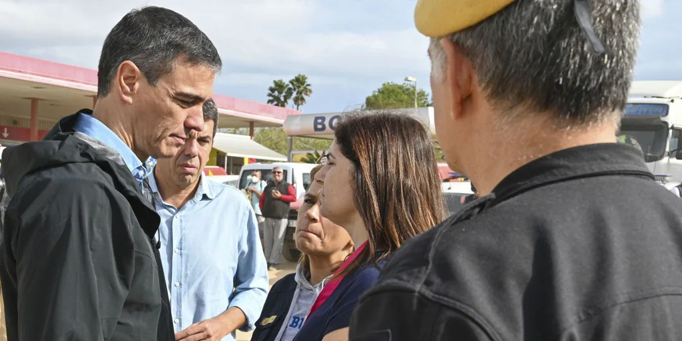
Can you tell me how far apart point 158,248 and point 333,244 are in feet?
3.13

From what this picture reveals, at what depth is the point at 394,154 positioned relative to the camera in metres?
2.19

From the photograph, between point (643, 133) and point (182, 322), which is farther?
point (643, 133)

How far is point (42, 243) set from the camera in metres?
1.60

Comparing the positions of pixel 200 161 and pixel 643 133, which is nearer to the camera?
pixel 200 161

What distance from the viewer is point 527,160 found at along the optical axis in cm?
97

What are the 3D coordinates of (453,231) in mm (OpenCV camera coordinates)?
(167, 90, 870)

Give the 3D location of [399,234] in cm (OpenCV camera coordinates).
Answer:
(21, 23, 211)

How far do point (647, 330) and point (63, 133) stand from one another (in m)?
1.76

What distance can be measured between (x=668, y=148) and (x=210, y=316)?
10.2 m

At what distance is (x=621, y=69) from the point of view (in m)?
0.97

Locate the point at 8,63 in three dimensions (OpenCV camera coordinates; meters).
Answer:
(-11.60, -3.73, 20.58)

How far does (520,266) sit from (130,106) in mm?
1699

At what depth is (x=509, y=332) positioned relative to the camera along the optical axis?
0.79 m

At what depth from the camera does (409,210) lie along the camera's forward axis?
7.04 feet

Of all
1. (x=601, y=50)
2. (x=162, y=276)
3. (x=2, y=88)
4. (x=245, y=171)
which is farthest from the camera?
(x=2, y=88)

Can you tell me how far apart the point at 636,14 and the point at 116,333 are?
158cm

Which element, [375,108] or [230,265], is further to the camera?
[230,265]

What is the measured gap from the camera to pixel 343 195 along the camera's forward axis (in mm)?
2336

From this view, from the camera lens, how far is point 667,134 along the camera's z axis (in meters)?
10.8

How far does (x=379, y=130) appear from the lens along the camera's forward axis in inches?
88.7

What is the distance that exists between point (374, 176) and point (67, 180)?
1048mm

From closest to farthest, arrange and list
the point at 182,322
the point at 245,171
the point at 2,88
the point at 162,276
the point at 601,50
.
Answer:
the point at 601,50 < the point at 162,276 < the point at 182,322 < the point at 245,171 < the point at 2,88
